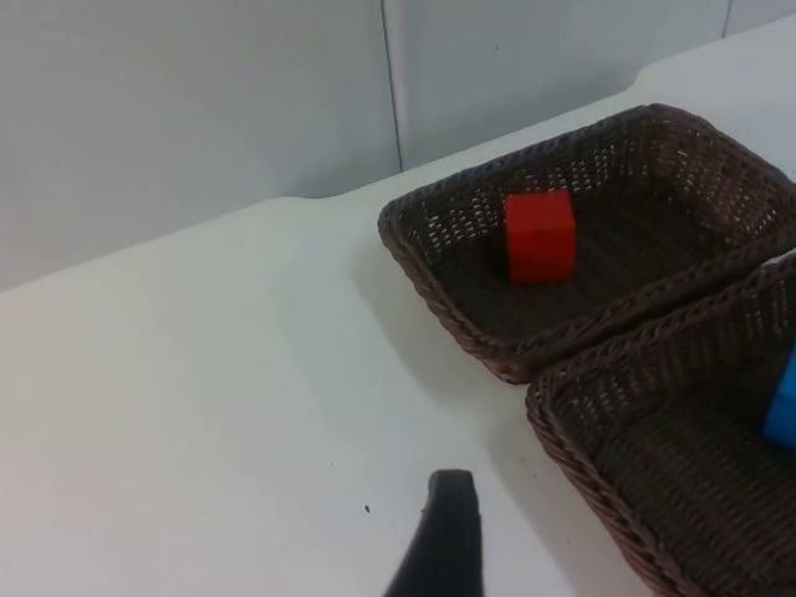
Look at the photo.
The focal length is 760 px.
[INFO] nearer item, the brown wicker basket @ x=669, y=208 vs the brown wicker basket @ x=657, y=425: brown wicker basket @ x=657, y=425
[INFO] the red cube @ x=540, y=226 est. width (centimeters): 5
